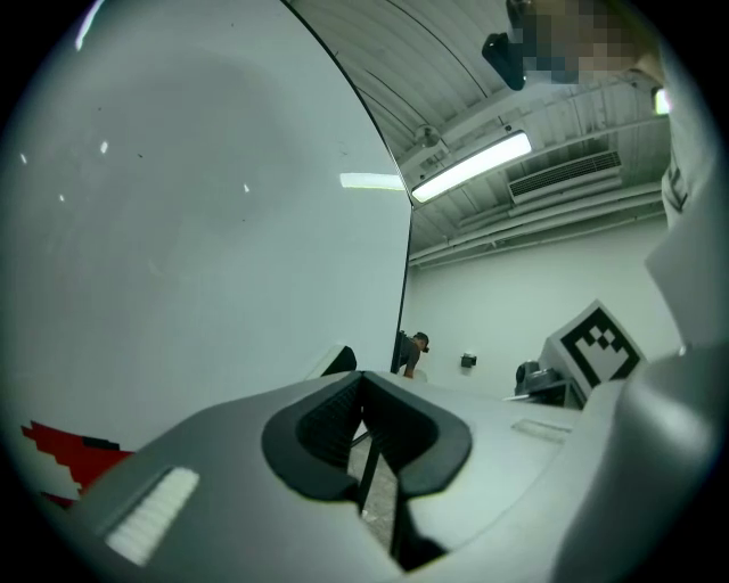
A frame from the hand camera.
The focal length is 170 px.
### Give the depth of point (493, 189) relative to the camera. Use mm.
About 1323 mm from the camera.

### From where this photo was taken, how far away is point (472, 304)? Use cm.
Depth: 180.9 cm.

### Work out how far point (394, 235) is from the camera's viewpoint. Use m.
I'd estimate 0.487 m.

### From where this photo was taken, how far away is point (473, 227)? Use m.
Looks like 1.750 m.

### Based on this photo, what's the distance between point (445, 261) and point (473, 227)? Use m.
About 0.590 m, straight-line.

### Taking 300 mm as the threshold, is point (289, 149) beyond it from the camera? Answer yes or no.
No.

